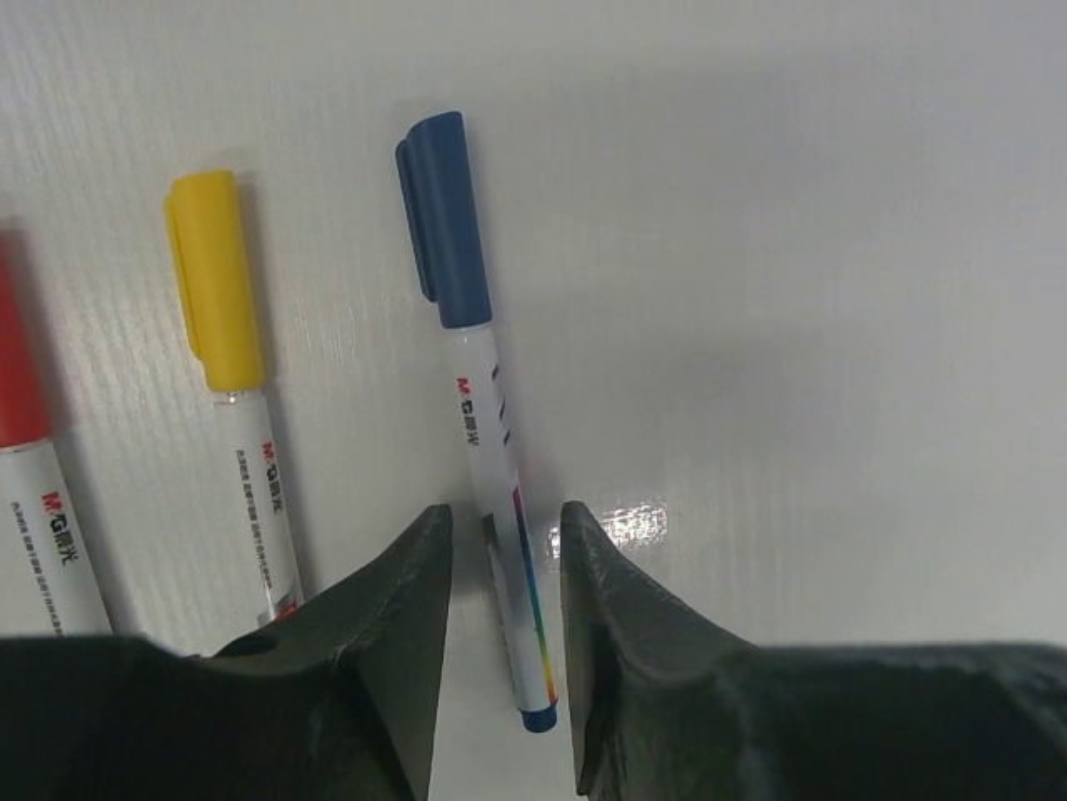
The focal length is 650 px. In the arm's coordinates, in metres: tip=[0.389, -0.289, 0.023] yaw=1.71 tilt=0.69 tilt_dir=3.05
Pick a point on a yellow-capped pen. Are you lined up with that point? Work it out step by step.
Yellow-capped pen: at (225, 334)
Going straight down, the gripper lands at: (506, 515)
Gap right in the image ~ -0.056 m
Gap up in the image ~ 0.042 m
Image right, in the arm's axes = (cos(yaw), sin(yaw)) = (cos(1.71), sin(1.71)) = (-0.139, 0.990)
Image up, in the arm's axes = (-sin(yaw), cos(yaw)) = (-0.990, -0.139)
Move = gap right * image right + gap up * image up = -0.056 * (-0.139, 0.990) + 0.042 * (-0.990, -0.139) = (-0.034, -0.061) m
Target = tip + move = (0.389, -0.289) + (-0.034, -0.061) = (0.355, -0.350) m
Distance to move = sqrt((-0.034)**2 + (-0.061)**2) = 0.070 m
Lined up (within 0.02 m)? 0.070 >= 0.02, so no
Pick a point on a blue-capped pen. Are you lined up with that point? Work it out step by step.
Blue-capped pen: at (472, 392)
Going straight down, the gripper lands at: (506, 515)
Gap right in the image ~ -0.007 m
Gap up in the image ~ 0.029 m
Image right, in the arm's axes = (cos(yaw), sin(yaw)) = (cos(1.71), sin(1.71)) = (-0.139, 0.990)
Image up, in the arm's axes = (-sin(yaw), cos(yaw)) = (-0.990, -0.139)
Move = gap right * image right + gap up * image up = -0.007 * (-0.139, 0.990) + 0.029 * (-0.990, -0.139) = (-0.028, -0.011) m
Target = tip + move = (0.389, -0.289) + (-0.028, -0.011) = (0.361, -0.300) m
Distance to move = sqrt((-0.028)**2 + (-0.011)**2) = 0.030 m
Lined up (within 0.02 m)? 0.030 >= 0.02, so no
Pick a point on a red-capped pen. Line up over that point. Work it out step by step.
Red-capped pen: at (24, 438)
Going straight down, the gripper lands at: (506, 515)
Gap right in the image ~ -0.094 m
Gap up in the image ~ 0.022 m
Image right, in the arm's axes = (cos(yaw), sin(yaw)) = (cos(1.71), sin(1.71)) = (-0.139, 0.990)
Image up, in the arm's axes = (-sin(yaw), cos(yaw)) = (-0.990, -0.139)
Move = gap right * image right + gap up * image up = -0.094 * (-0.139, 0.990) + 0.022 * (-0.990, -0.139) = (-0.009, -0.096) m
Target = tip + move = (0.389, -0.289) + (-0.009, -0.096) = (0.380, -0.385) m
Distance to move = sqrt((-0.009)**2 + (-0.096)**2) = 0.096 m
Lined up before moving (within 0.02 m)? 0.096 >= 0.02, so no
